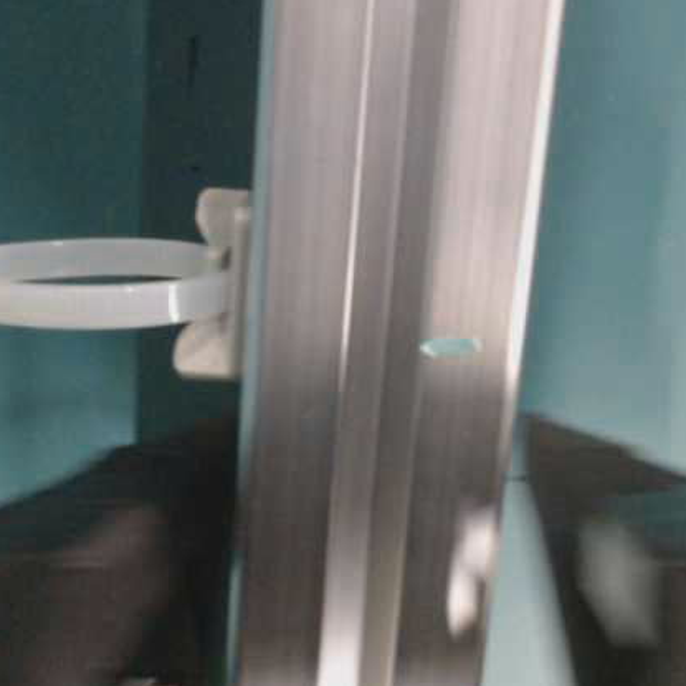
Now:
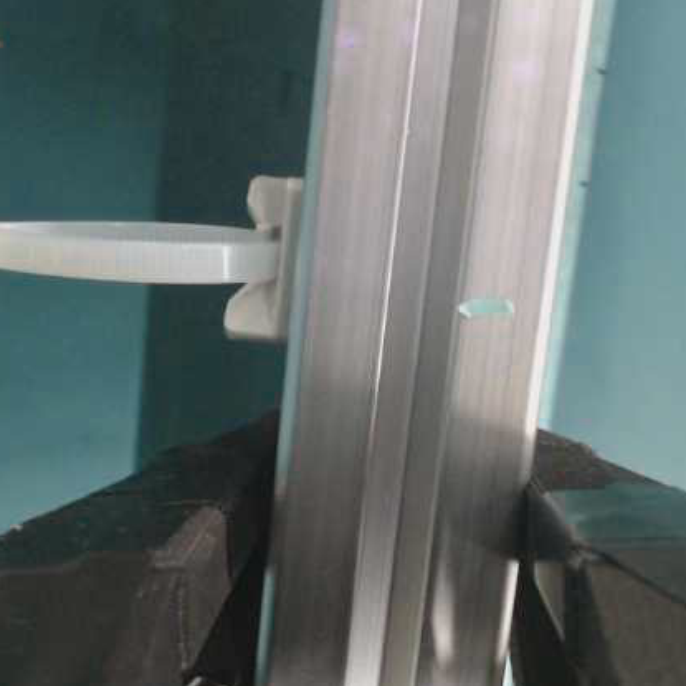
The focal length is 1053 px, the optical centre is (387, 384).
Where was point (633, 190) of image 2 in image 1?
[619, 185]
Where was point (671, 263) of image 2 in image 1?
[664, 261]
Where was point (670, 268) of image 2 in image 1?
[663, 267]
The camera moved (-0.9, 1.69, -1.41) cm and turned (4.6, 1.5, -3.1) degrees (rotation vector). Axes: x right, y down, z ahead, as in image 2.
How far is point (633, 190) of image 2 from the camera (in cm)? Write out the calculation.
In image 1: (619, 185)
Lens distortion: small
Corrected for the turn = (619, 185) rotated by (-4.6, -1.5, 3.1) degrees = (596, 284)
Parallax in y = 284 - 190 = 94 px
Pixels from centre = 284 - 384 = -100 px
Depth = (focal length * move down - pixels from centre * move ahead) / parallax = (1053 * 1.69 - (-100) * (-1.41)) / 94 = (1779.57 - 141) / 94 = 1638.57 / 94 = 17.4 cm
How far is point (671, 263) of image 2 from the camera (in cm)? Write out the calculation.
In image 1: (664, 261)
Lens distortion: small
Corrected for the turn = (664, 261) rotated by (-4.6, -1.5, 3.1) degrees = (637, 361)
Parallax in y = 361 - 263 = 98 px
Pixels from centre = 361 - 384 = -23 px
Depth = (focal length * move down - pixels from centre * move ahead) / parallax = (1053 * 1.69 - (-23) * (-1.41)) / 98 = (1779.57 - 32.43) / 98 = 1747.14 / 98 = 17.8 cm
